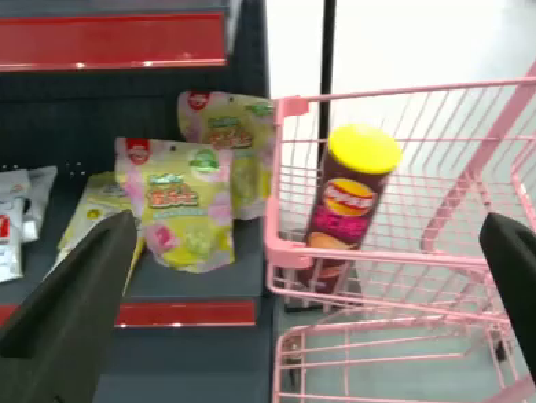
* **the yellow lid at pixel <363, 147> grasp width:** 0.069 m.
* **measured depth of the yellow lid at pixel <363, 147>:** 0.430 m.
